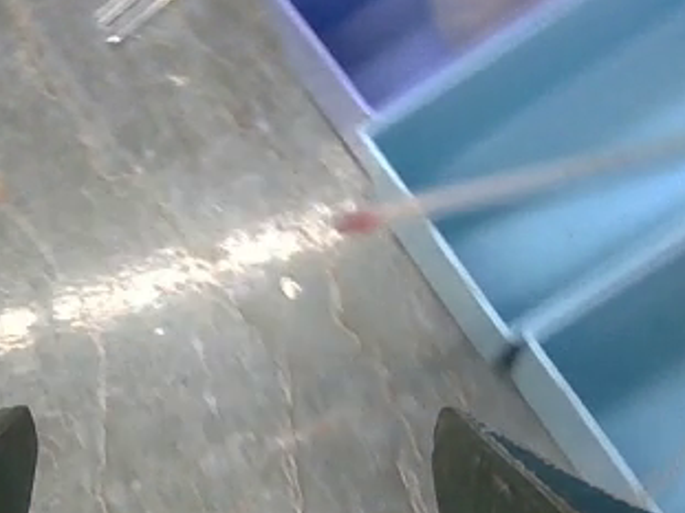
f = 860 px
Say the depth of the spot at (622, 67). Answer in a sentence.
I'd say 32.5 centimetres.
For this image, determine the depth of the spot at (305, 75). Answer in a sentence.
I'd say 32.1 centimetres.
distance camera the spot at (661, 432)
Tell me briefly.
Estimated at 29.1 centimetres.
